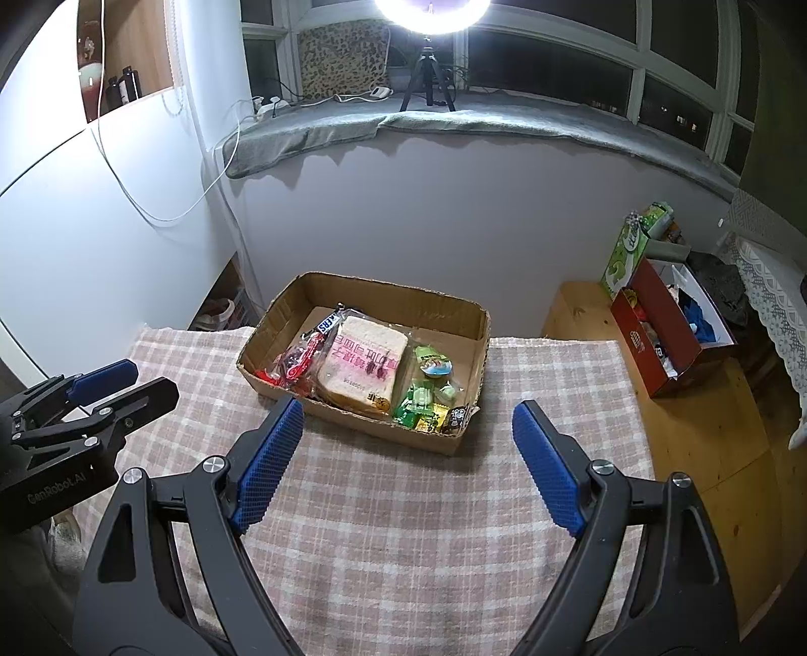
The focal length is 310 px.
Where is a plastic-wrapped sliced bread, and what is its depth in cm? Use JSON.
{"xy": [357, 372], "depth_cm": 31.7}
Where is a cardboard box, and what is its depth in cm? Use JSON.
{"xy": [452, 324], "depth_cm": 38.6}
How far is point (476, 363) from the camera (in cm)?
35.1
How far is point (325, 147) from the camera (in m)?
0.600
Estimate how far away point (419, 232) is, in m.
0.755
